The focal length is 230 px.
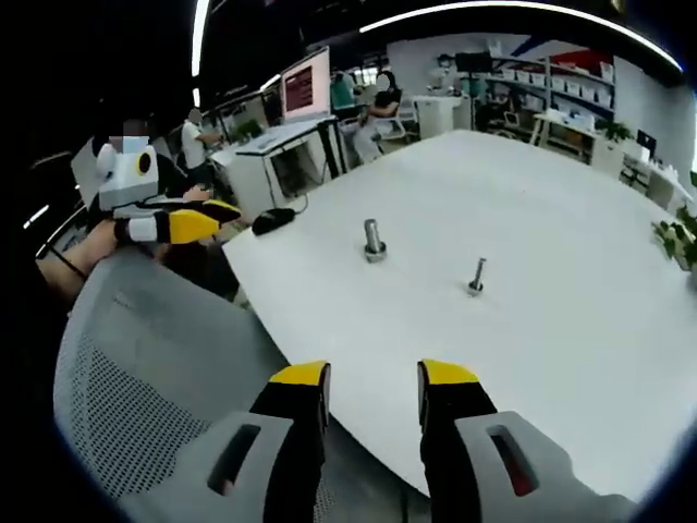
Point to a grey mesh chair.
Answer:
[153, 371]

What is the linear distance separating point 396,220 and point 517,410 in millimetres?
380

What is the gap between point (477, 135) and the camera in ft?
2.914

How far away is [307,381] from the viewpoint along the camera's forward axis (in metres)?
0.082

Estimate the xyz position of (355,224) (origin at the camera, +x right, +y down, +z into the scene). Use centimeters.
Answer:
(-1.5, -7.1, 45.8)

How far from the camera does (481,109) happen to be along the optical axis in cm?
310.3

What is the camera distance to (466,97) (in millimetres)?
3039

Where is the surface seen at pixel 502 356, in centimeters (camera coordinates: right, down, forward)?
(16.0, 11.0, 21.4)

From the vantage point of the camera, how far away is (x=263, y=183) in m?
1.828

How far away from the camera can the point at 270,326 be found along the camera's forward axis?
0.308m

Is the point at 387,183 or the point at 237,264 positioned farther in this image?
the point at 387,183

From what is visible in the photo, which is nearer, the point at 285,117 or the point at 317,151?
the point at 285,117

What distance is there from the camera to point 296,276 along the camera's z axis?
0.377 m

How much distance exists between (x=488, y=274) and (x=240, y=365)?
0.359 meters

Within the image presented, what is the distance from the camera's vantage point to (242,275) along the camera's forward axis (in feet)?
1.337

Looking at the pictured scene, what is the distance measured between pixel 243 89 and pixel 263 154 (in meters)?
5.399

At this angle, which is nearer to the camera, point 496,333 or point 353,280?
point 496,333

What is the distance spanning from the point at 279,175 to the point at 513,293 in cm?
221.5
